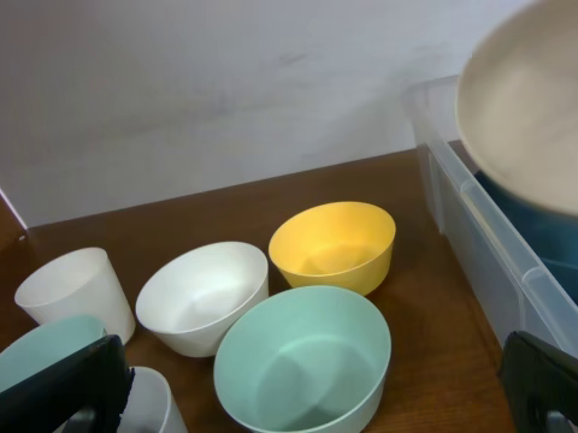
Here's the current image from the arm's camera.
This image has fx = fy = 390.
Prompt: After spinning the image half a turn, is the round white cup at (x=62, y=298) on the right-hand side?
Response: yes

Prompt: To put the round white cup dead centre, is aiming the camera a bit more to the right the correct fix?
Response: no

